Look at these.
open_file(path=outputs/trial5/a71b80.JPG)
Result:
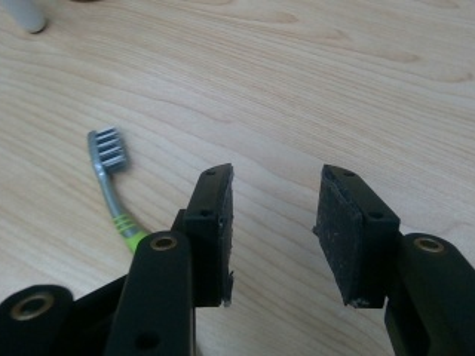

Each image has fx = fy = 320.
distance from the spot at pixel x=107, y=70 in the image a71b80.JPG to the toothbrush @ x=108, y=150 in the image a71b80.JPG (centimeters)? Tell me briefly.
Roughly 7.0cm in a straight line.
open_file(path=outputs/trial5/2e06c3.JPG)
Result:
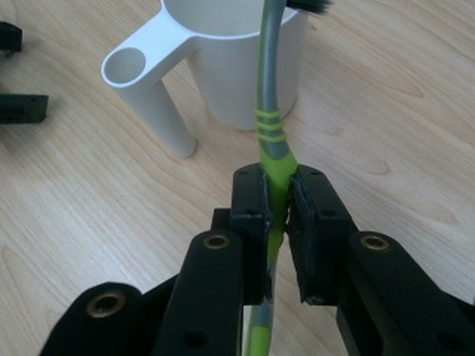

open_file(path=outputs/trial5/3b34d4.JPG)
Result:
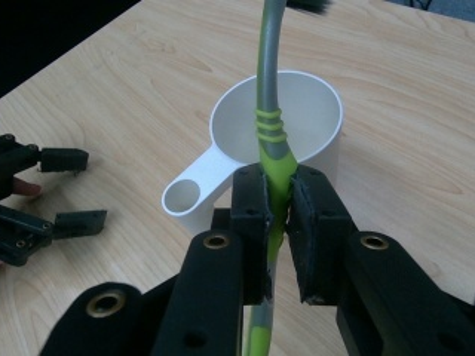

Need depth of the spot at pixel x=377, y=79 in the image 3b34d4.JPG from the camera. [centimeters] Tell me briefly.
Looks like 30.9cm.
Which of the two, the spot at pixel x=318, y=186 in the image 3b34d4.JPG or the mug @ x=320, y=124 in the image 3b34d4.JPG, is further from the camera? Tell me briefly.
The mug @ x=320, y=124 in the image 3b34d4.JPG, by depth.
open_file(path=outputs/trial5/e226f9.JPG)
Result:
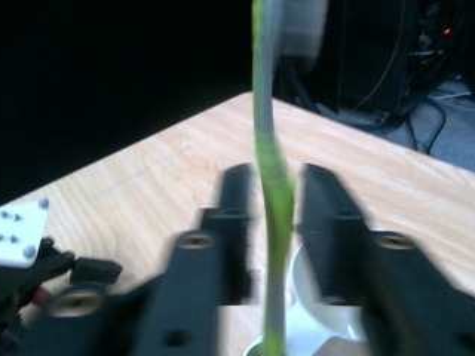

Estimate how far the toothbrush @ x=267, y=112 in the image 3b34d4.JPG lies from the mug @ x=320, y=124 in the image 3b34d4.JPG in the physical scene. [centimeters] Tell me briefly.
It comes to 13.4cm.
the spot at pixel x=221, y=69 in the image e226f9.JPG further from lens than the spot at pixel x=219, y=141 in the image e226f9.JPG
yes
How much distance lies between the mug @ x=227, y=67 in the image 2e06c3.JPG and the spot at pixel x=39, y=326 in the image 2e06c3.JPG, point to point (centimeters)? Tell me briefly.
Estimated: 20.1cm.
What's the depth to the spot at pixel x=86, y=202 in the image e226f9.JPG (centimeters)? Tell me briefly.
Roughly 41.0cm from the viewpoint.
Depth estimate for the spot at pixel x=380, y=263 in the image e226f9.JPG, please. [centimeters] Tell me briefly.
About 6.4cm from the camera.
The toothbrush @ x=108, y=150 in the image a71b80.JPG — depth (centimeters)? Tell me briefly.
17.4cm, roughly.
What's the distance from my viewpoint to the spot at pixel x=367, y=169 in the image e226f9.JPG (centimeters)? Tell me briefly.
It's about 39.0cm away.
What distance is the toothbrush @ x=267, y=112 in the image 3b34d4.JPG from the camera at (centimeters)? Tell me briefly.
Roughly 9.4cm.
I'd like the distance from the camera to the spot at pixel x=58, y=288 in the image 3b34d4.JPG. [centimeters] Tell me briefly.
It's roughly 26.7cm from the lens.
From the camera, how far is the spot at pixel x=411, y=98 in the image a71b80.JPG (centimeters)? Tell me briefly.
It's 19.0cm away.
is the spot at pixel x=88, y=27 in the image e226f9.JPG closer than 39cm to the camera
no
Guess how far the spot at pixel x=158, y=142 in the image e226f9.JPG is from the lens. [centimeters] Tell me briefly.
Maybe 50.6cm.
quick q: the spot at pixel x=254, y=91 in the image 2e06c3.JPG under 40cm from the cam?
yes
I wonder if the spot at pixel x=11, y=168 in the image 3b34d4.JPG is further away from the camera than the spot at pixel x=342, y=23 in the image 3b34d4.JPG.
no
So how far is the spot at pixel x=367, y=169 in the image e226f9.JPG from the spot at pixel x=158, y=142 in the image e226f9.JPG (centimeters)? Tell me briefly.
~30.9cm
